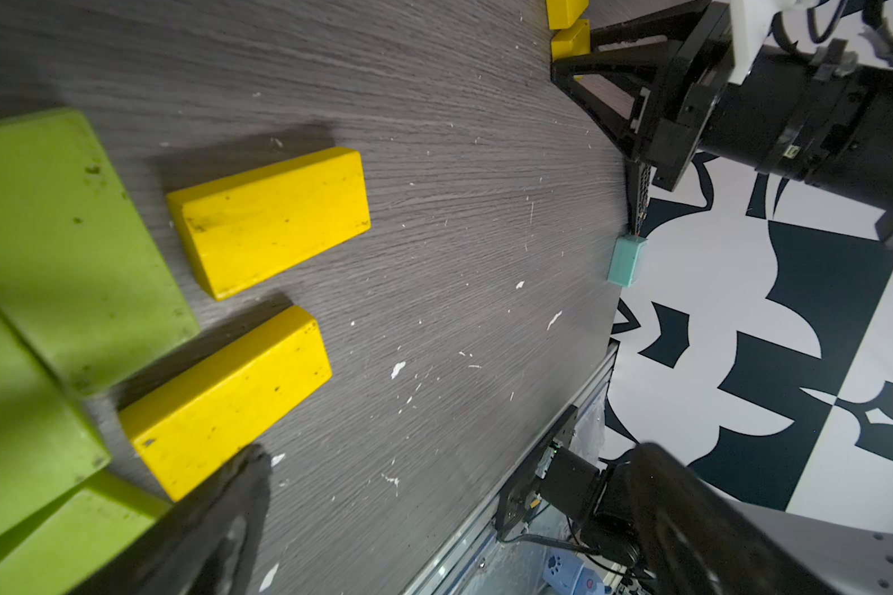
To fit around the small yellow block at (187,427), the fingers should spread 0.032 metres.
Comparing the small yellow block at (187,427) and the bigger yellow block at (570,5), the more distant object is the bigger yellow block.
The vector from the light blue block at (630,246) to the small yellow block at (187,427) has a length of 0.517 metres.
